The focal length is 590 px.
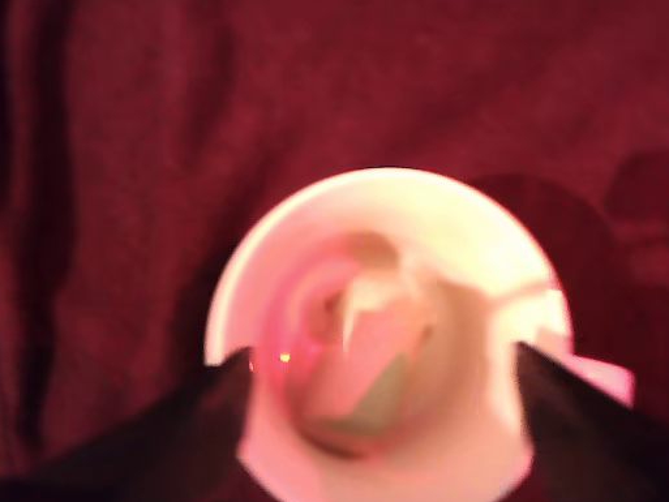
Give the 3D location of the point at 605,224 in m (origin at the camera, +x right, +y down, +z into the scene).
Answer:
(0.102, -0.010, 0.219)

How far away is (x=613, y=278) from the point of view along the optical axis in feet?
0.711

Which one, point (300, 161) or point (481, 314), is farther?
point (300, 161)

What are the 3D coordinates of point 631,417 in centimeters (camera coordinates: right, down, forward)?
(4.6, 2.6, 9.0)

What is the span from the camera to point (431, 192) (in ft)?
0.481

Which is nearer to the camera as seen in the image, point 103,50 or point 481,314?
point 481,314

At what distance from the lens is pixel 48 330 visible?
0.201 m

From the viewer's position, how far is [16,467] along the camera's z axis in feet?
0.635

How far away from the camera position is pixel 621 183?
22.2cm

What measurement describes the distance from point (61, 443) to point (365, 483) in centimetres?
10.8

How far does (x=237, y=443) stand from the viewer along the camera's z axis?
11.8 cm

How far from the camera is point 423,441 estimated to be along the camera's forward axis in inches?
6.46

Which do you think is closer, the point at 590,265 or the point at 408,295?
the point at 408,295

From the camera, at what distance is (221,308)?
0.137 m

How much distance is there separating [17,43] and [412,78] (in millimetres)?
142

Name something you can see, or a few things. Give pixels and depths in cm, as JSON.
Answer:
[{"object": "white coffee cup", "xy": [386, 352], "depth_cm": 18.8}]

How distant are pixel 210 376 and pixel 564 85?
182 millimetres

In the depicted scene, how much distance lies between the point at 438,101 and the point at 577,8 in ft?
0.228
